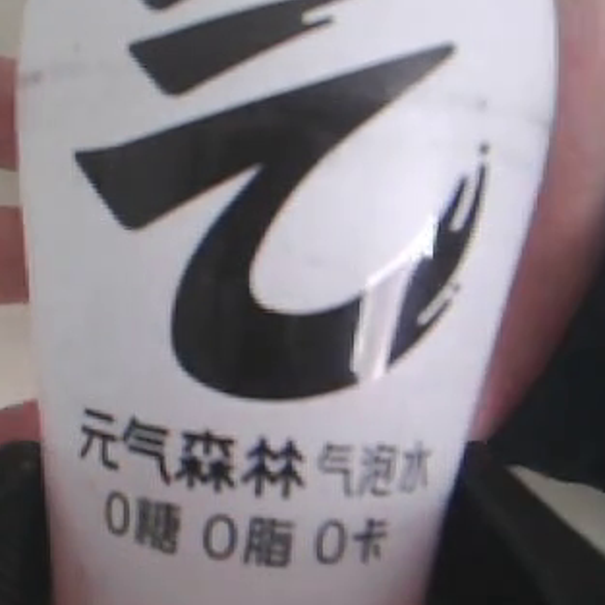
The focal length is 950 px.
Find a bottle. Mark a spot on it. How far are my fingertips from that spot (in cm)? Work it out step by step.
Where the fingertips would meet: pixel (248, 516), depth: about 12.0 cm
Bottle: pixel (288, 53), depth: about 8.3 cm
Ahead = object depth - fingertip depth = 8.3 - 12.0 = -3.7 cm
Right of the fingertips: about 0.3 cm
Down from the fingertips: about -5.1 cm
Straight-line distance = sqrt(ahead^2 + right^2 + down^2) = sqrt((-3.7)^2 + 0.3^2 + (-5.1)^2) = 6.3 cm
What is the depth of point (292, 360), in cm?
8.7
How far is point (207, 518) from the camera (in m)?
0.090
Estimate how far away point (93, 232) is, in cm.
8.8
